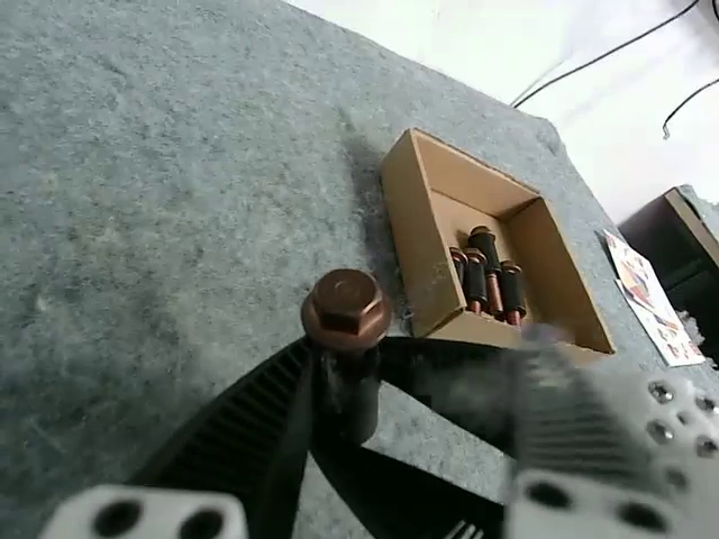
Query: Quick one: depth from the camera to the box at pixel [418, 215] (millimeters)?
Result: Estimated at 309 millimeters.
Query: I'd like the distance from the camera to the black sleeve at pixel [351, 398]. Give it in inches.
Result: Roughly 4.6 inches from the viewpoint.
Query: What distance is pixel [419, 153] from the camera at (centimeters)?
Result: 34.0 centimeters or so.
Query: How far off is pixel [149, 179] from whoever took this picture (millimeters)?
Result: It's about 242 millimeters away.
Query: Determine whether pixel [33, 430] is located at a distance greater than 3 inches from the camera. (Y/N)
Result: Y
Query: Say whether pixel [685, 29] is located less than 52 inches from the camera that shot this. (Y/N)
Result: Y
